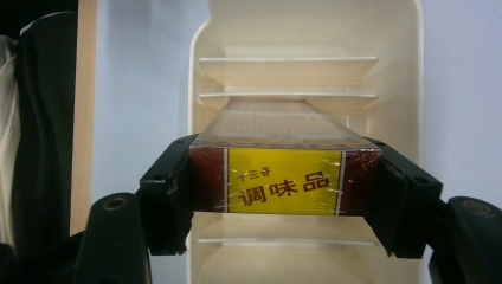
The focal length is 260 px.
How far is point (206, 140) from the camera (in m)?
0.080
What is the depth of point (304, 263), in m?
0.199
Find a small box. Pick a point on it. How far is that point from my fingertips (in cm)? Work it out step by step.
Where the fingertips would meet: pixel (270, 156), depth ~ 11.2 cm
Small box: pixel (281, 162), depth ~ 6.9 cm
Ahead = object depth - fingertip depth = 6.9 - 11.2 = -4.3 cm
Right of the fingertips ~ -0.1 cm
Down from the fingertips ~ -0.1 cm
Distance = sqrt(ahead**2 + right**2 + down**2) = sqrt((-4.3)**2 + (-0.1)**2 + (-0.1)**2) = 4.3 cm
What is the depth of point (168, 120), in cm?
24.5
